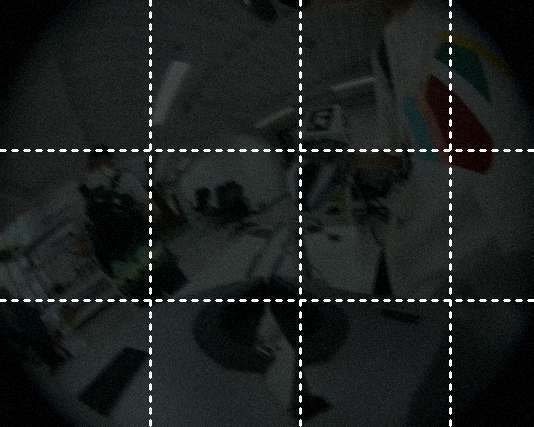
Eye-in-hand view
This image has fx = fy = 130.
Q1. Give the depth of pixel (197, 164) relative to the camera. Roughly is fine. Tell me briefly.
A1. Maybe 4.4 metres.

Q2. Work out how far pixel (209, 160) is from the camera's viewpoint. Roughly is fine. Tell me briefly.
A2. Maybe 4.0 metres.

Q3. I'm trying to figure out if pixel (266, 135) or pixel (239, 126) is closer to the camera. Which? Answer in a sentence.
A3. Pixel (239, 126) is nearer the lens.

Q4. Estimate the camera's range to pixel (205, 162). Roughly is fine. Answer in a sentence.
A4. I'd estimate 4.1 metres.

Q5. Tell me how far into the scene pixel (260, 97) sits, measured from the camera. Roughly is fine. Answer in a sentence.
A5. That's 2.4 metres.

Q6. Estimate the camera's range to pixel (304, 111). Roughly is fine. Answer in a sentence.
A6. It's 3.5 metres away.

